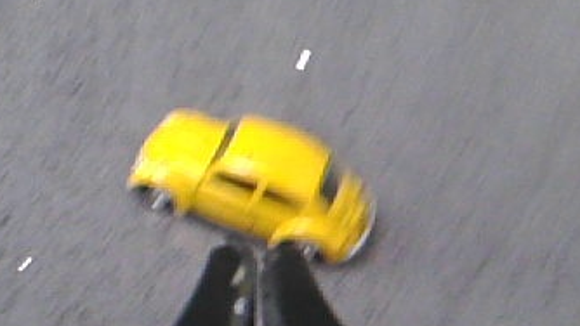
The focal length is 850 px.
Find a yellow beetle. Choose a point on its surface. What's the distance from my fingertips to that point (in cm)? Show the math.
Where the fingertips would meet: pixel (264, 303), depth ≈ 11.7 cm
Yellow beetle: pixel (250, 174), depth ≈ 36.2 cm
Forward = object depth - fingertip depth = 36.2 - 11.7 = 24.5 cm
Right of the fingertips ≈ -0.4 cm
Down from the fingertips ≈ 1.1 cm
Straight-line distance = √(forward² + right² + down²) = √(24.5² + (-0.4)² + 1.1²) = 24.5 cm
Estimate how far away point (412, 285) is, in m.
0.380
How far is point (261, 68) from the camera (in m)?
0.470
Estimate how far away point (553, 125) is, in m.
0.482
